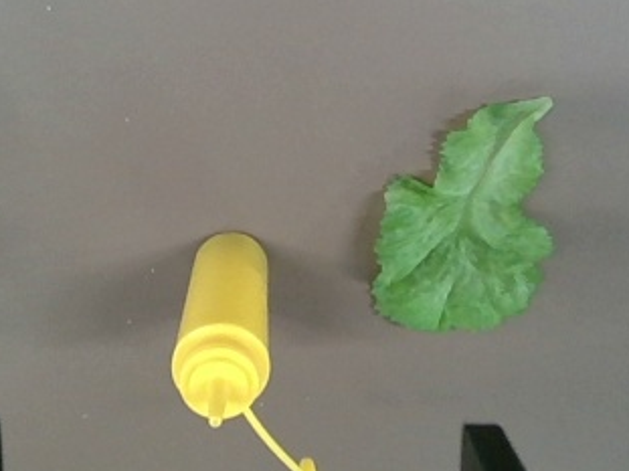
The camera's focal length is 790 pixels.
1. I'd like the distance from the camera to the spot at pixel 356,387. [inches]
That's 21.8 in.
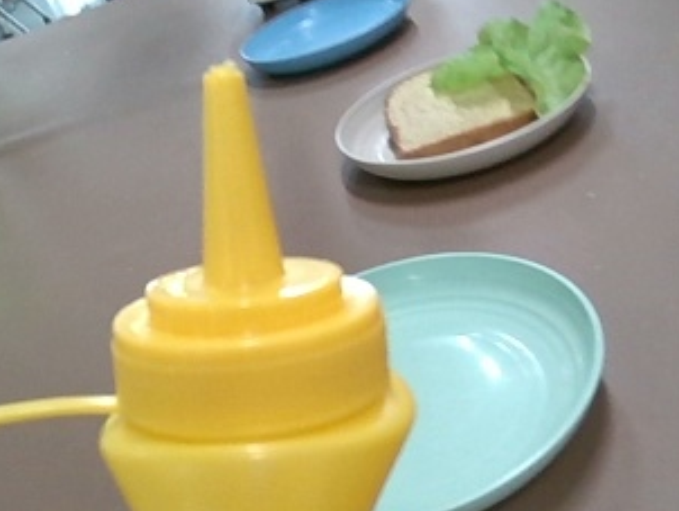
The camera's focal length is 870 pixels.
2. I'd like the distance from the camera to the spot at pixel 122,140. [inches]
That's 37.9 in.
